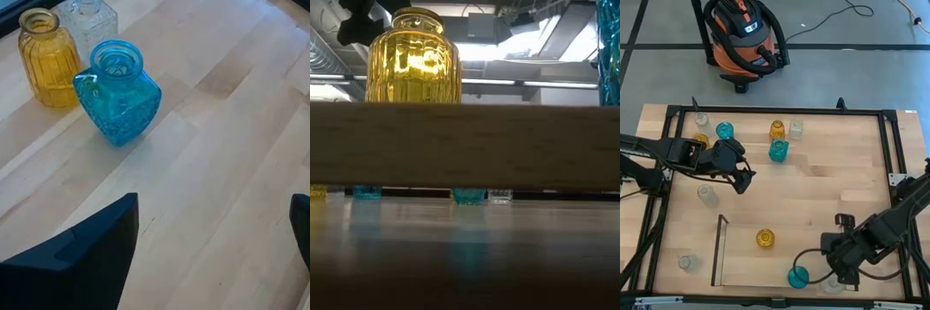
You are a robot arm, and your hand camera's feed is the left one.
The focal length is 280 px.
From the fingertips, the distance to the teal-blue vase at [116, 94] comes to 0.193m.
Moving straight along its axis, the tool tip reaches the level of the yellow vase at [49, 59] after 0.212m.
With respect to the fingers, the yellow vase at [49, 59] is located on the left.
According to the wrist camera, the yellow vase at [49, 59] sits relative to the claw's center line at 0.049m up.
